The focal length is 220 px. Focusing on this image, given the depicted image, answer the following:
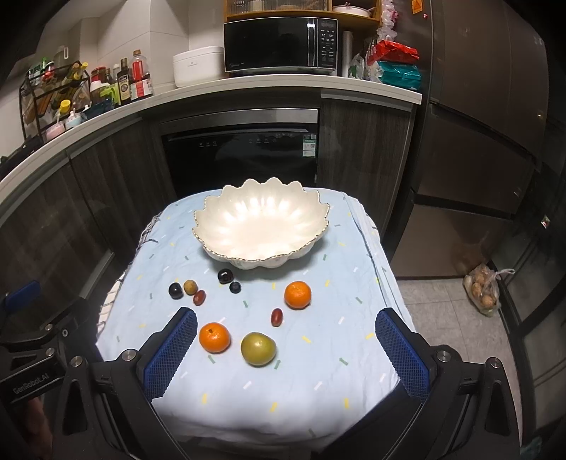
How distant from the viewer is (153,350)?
6.7cm

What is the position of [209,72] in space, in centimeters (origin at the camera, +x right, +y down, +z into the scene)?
(-33.6, -74.7, 68.3)

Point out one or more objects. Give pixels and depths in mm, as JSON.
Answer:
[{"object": "white bowl", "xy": [261, 226], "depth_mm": 495}, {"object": "cloth-covered counter", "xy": [328, 357], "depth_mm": 278}]

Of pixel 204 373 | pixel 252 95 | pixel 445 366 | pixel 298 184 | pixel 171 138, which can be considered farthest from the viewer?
pixel 171 138

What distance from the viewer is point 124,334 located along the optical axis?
28.4cm

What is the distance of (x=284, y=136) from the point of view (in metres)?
0.661

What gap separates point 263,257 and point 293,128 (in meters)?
0.464

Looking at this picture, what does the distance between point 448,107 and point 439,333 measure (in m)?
0.892

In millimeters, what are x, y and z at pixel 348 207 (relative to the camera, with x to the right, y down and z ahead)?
(161, -93, 541)

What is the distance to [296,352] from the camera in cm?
28.7

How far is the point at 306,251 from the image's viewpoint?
1.237ft

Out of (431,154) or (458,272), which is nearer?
(431,154)

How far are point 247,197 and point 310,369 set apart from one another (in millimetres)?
418

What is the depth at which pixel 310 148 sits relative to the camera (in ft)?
2.247

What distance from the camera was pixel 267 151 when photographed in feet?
2.314

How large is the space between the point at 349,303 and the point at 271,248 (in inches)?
7.44

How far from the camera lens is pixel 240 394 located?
23.8cm
